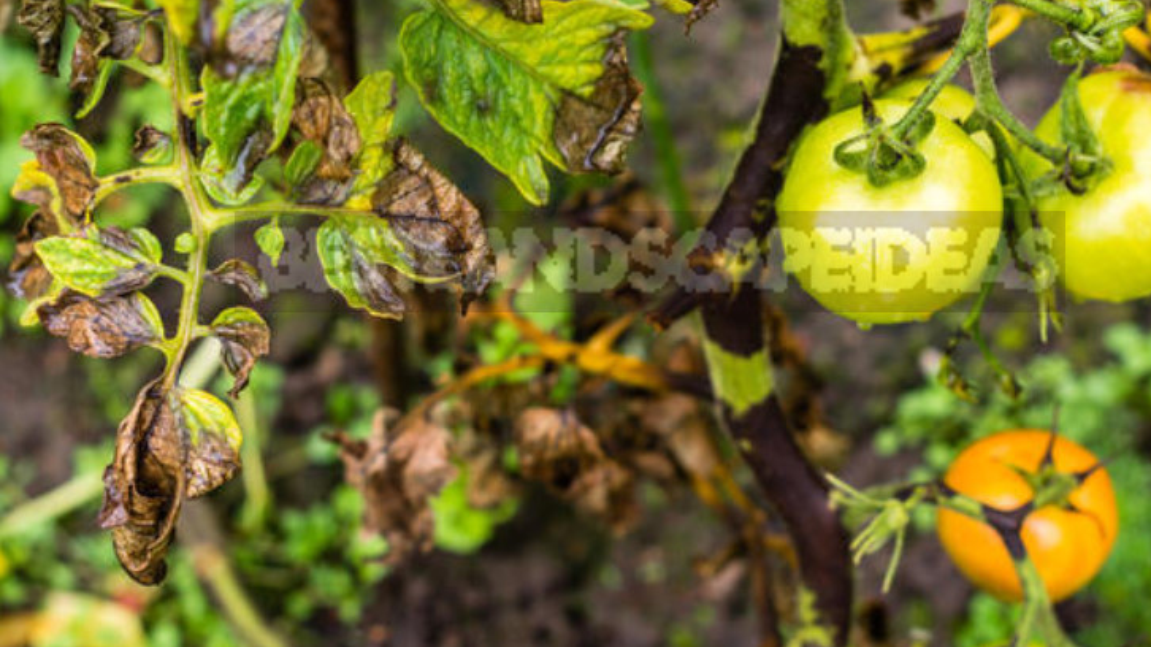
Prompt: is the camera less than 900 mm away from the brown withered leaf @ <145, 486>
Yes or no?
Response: yes

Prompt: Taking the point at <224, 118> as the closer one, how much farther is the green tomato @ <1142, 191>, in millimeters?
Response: 85

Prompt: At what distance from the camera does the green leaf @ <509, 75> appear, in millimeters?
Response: 397

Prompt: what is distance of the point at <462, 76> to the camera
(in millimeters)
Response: 398

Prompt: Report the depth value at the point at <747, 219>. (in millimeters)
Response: 467

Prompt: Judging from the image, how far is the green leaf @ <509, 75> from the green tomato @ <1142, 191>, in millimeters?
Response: 169

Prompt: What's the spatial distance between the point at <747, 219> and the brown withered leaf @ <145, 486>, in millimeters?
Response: 177

